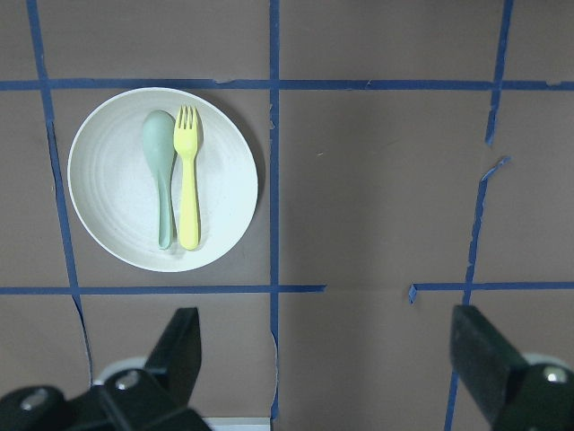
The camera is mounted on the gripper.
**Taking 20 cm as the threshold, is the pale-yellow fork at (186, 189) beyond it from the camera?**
Yes

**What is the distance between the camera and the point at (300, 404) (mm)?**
563 mm

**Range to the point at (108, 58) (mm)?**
431 mm

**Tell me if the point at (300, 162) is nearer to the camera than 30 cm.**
No

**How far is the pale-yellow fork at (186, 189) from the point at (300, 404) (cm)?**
32.7 cm

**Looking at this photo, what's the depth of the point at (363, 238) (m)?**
0.497 m

